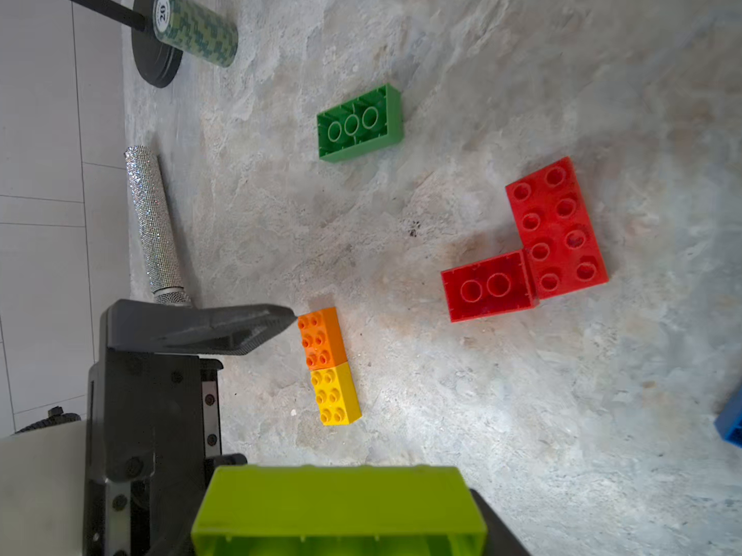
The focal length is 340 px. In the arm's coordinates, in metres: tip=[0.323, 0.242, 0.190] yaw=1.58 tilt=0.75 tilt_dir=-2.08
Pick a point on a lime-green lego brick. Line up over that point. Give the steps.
Lime-green lego brick: at (335, 520)
Where the gripper would land: (334, 504)
Error right in the picture ≈ 0.015 m
Error up in the picture ≈ 0.013 m (measured in the arm's xy plane; from this camera angle, the point appears below the landing spot)
Picture right, in the arm's axes = (cos(yaw), sin(yaw)) = (cos(1.58), sin(1.58)) = (-0.009, 1.000)
Picture up, in the arm's axes = (-sin(yaw), cos(yaw)) = (-1.000, -0.009)
Move = error right × picture right + error up × picture up = 0.015 × (-0.009, 1.000) + 0.013 × (-1.000, -0.009) = (-0.013, 0.015) m
Goal = tip + move = (0.323, 0.242) + (-0.013, 0.015) = (0.310, 0.257) m
Length of the move = √((-0.013)² + 0.015²) = 0.01985 m
Lined up already (within 0.02 m)? 0.01985 < 0.02, so yes
